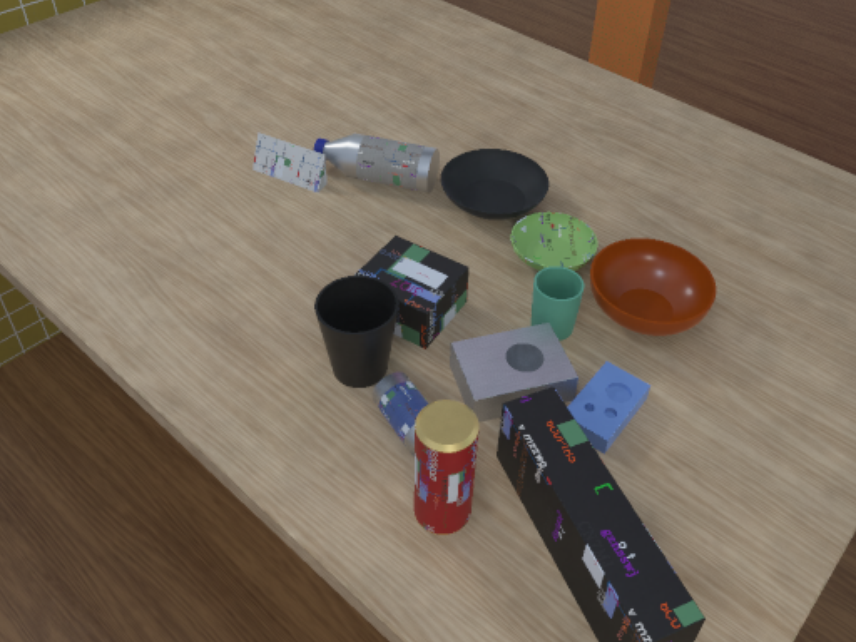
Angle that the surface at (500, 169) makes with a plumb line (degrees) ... 47
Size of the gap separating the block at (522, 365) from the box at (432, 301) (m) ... 0.034
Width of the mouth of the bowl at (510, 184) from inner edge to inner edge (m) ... 0.141
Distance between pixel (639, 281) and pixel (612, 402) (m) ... 0.206
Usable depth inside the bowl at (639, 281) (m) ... 0.047
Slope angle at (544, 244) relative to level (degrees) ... 2
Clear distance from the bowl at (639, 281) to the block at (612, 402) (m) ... 0.050
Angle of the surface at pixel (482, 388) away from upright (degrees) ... 89
